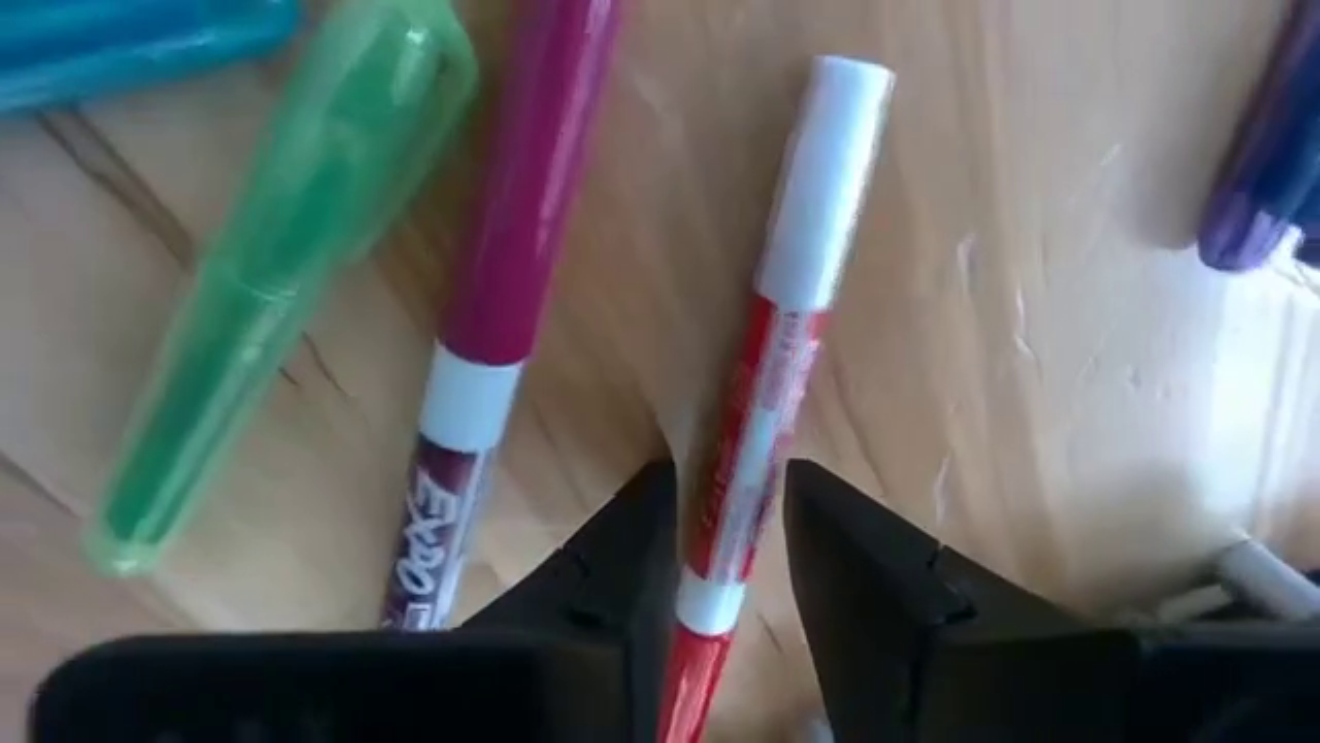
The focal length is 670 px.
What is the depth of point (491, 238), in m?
0.08
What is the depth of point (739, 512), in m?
0.11
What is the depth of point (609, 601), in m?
0.06
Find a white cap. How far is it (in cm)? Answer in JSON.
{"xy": [828, 186], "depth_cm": 8.7}
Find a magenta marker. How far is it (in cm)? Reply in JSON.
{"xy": [500, 271], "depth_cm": 8.0}
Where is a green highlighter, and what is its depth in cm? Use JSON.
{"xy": [271, 271], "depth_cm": 7.5}
